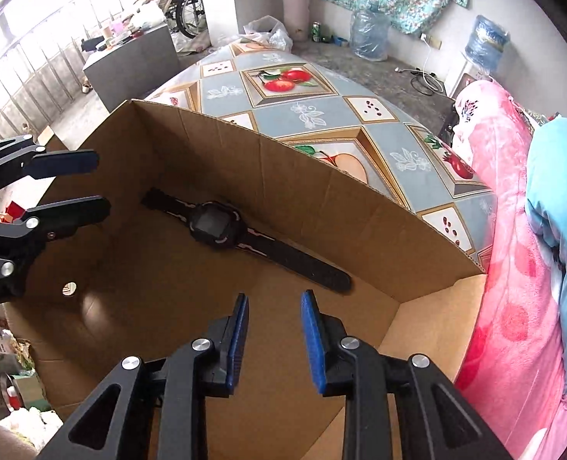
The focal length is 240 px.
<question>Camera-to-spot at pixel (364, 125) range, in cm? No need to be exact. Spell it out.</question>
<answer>Thirty centimetres</answer>
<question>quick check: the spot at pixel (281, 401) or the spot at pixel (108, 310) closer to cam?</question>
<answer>The spot at pixel (281, 401)</answer>
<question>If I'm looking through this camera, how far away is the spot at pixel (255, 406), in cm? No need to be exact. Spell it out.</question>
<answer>Seventeen centimetres</answer>
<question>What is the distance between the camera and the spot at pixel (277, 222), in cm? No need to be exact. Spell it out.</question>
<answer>Twenty-two centimetres</answer>
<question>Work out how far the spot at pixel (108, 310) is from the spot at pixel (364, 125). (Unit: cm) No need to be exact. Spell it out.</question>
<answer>Forty centimetres</answer>
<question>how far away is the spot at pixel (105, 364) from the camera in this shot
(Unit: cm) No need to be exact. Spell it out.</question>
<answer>Seventeen centimetres</answer>
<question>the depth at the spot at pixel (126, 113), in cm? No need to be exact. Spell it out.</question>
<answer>Seventeen centimetres</answer>
